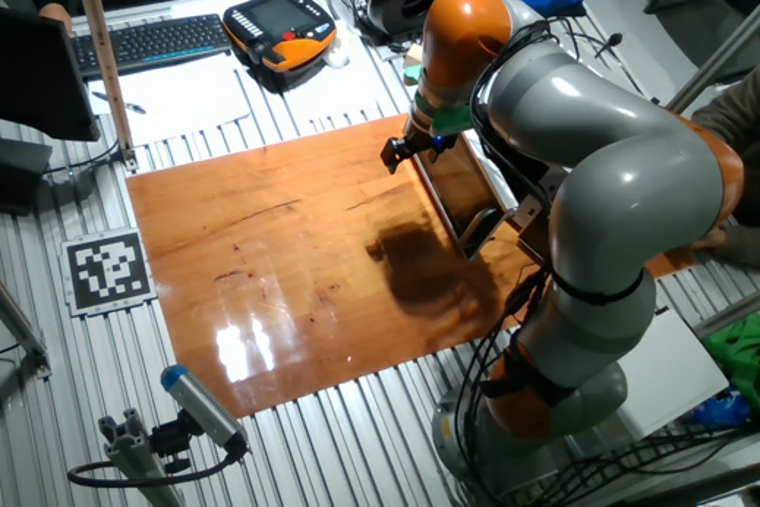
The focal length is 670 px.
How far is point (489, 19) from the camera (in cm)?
94.5
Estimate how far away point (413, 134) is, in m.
1.22
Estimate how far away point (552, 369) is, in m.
0.90
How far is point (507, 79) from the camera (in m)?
0.87
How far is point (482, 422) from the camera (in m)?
1.00
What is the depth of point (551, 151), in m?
0.85
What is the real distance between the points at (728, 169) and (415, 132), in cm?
57.0
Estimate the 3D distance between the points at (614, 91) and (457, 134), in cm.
45.9
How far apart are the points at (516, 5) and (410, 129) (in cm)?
29.3
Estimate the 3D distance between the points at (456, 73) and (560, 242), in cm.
36.4
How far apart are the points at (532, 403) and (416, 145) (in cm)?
53.0
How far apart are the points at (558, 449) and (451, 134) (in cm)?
59.6
